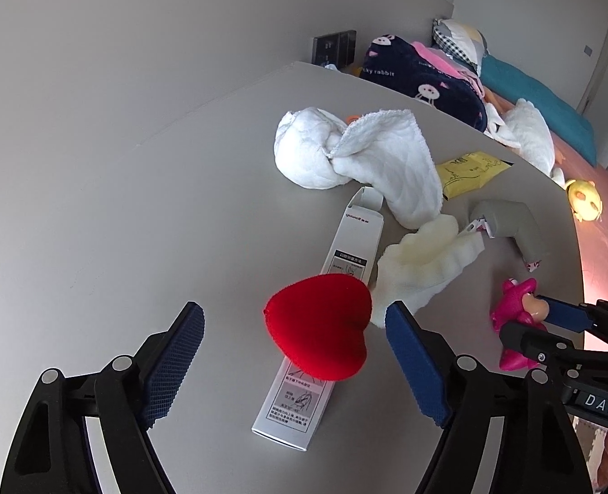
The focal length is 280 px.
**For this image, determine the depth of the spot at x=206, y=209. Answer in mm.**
201

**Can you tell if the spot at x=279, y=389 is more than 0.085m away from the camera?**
yes

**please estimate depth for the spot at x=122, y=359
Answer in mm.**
70

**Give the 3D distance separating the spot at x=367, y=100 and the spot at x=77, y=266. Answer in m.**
0.369

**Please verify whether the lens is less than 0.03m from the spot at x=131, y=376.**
no

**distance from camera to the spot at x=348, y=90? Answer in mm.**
339

